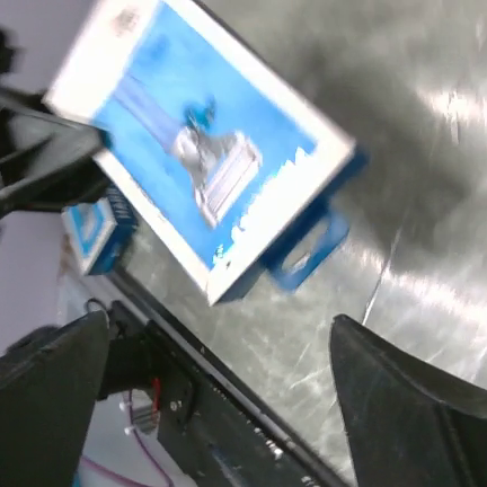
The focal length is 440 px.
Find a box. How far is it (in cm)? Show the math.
Position in the image: (221, 155)
Opposite edges: (134, 206), (270, 71)
Size in pixels = √((270 - 134)² + (206 - 71)²) = 192 px
True size ≈ 10.7 cm
Depth = focal length · true size / size in pixels = 440 · 10.7 / 192 = 24.5 cm
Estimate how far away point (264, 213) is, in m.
0.217
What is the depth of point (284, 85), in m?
0.208
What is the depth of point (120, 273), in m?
0.597
